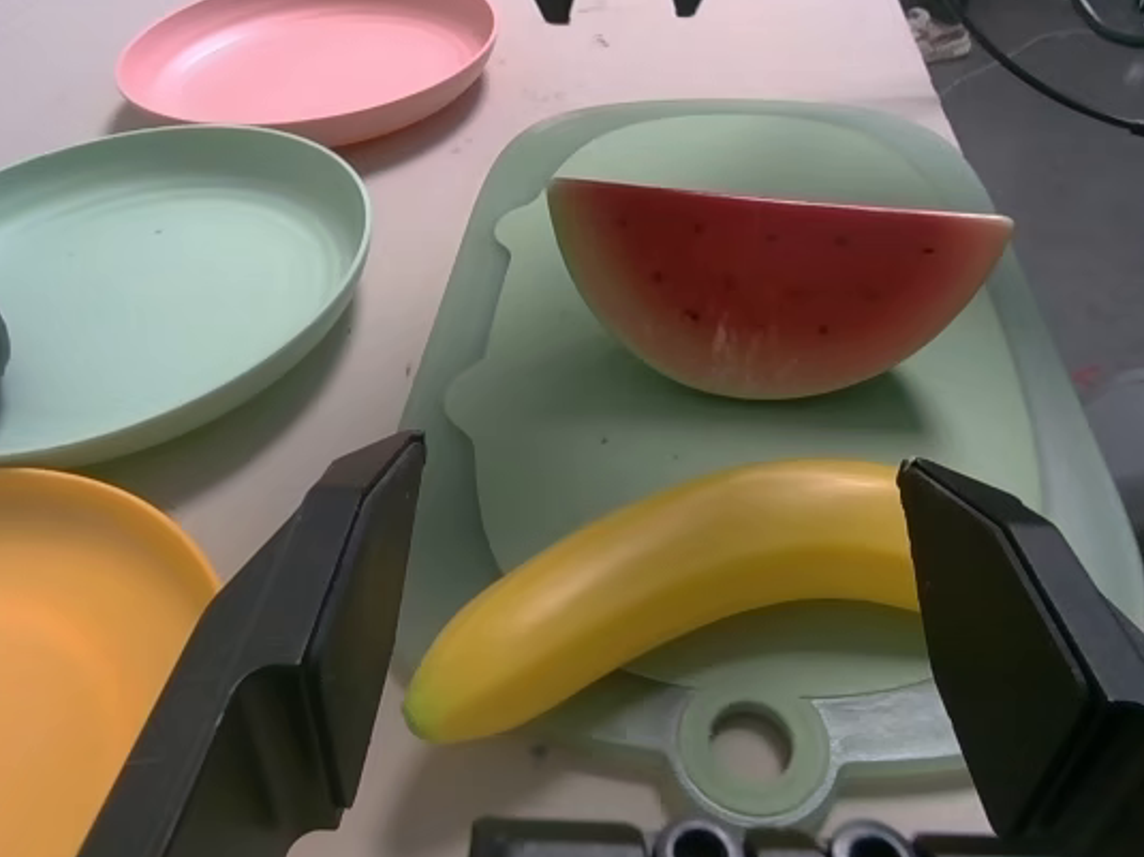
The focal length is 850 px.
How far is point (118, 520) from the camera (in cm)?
23.7
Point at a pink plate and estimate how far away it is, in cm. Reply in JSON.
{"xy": [332, 54], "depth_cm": 47.1}
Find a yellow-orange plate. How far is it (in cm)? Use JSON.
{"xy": [58, 593], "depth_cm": 23.3}
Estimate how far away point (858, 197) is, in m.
0.352
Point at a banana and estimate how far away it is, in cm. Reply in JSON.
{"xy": [728, 543], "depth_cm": 20.0}
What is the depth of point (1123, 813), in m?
0.080
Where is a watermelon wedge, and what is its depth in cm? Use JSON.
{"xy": [751, 298], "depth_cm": 24.9}
